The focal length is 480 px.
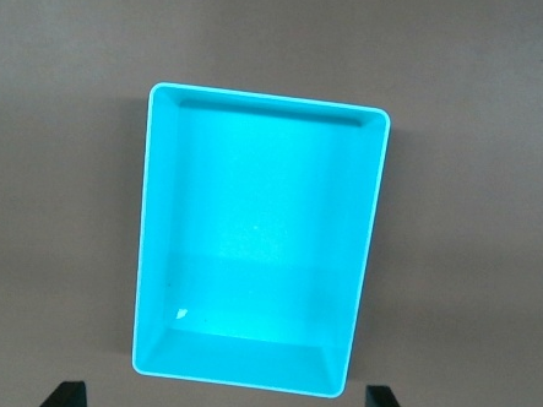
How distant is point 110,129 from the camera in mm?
578

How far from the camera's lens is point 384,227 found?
0.59 metres

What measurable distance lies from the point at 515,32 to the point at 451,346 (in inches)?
15.36

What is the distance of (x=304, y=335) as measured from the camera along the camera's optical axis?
0.61 m

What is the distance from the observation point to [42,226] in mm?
599

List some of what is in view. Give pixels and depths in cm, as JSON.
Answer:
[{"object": "bin", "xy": [259, 251], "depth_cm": 59.6}]

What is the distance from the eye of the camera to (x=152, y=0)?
0.55 m

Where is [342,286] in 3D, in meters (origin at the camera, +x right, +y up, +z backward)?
(0.087, -0.102, -0.580)

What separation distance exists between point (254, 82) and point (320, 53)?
3.30 inches

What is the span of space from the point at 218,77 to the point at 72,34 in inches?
7.07

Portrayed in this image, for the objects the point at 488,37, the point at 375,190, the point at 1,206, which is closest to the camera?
the point at 375,190

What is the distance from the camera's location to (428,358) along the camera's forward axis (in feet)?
2.03

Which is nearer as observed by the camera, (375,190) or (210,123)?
(375,190)

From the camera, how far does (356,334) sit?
24.21 inches

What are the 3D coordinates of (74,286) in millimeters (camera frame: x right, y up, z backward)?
(-259, -109, -612)

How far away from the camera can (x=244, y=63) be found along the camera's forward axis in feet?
1.85

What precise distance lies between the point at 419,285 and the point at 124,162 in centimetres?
40.2

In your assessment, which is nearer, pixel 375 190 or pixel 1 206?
pixel 375 190
